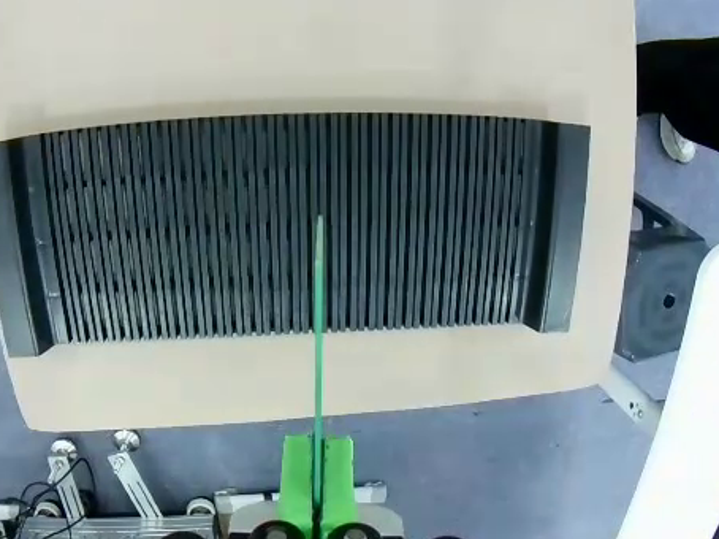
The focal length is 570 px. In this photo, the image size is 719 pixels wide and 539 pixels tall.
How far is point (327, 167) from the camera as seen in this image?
43.4cm

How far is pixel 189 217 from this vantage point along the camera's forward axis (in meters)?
0.424

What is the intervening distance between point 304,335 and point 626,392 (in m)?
0.571

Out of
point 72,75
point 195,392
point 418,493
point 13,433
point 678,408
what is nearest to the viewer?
point 72,75

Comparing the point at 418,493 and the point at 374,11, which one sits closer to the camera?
the point at 374,11

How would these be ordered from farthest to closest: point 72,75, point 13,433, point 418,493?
point 418,493
point 13,433
point 72,75

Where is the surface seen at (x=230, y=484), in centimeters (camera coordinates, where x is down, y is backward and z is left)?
(62.7, -154.2, 37.3)

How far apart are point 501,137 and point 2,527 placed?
1.782 m

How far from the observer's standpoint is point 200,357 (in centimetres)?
47.8

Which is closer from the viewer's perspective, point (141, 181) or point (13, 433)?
point (141, 181)

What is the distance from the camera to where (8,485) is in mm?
1448

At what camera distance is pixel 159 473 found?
1499 millimetres

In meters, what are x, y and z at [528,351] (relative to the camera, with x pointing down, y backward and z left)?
(0.077, -0.531, -0.165)

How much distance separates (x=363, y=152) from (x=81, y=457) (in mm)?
1413

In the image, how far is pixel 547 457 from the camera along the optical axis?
1686 millimetres

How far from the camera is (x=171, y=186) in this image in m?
0.413

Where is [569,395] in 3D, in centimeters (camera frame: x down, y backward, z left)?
(37.3, -162.7, -64.9)

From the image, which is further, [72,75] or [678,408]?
[678,408]

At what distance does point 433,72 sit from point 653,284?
873 millimetres

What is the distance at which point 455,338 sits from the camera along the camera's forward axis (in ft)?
1.679

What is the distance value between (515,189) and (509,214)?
2.2 centimetres

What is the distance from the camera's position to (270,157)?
421 mm

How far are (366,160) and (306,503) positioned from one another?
34.8 centimetres
